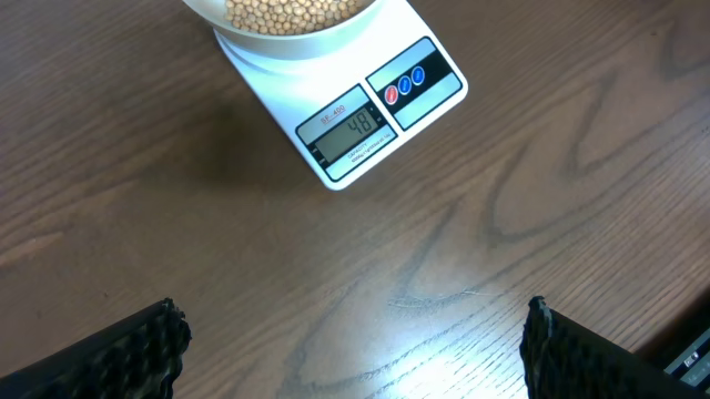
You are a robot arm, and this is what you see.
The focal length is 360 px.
<question>Measured only along the gripper's pointing direction, how far away from the fingertips is the scale @ 353,100? I need it in centimetres. Return JSON.</question>
<answer>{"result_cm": 23.3}</answer>
<question>In the image, to point at the scale @ 353,100, up or down for the end effector? Return JSON.</question>
<answer>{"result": "up"}</answer>
